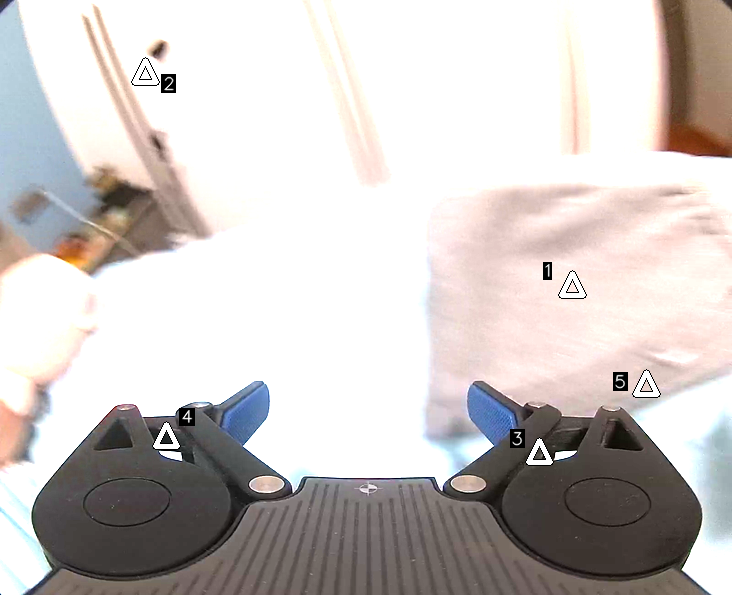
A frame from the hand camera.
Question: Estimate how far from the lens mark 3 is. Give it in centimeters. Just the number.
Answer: 7.2

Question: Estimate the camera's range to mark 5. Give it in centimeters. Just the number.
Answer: 19.1

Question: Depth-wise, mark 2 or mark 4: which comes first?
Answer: mark 4

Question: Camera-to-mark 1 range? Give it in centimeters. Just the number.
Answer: 26.0

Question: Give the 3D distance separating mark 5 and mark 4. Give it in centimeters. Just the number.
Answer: 29.4

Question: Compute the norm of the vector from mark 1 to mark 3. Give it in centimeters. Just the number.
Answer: 23.8

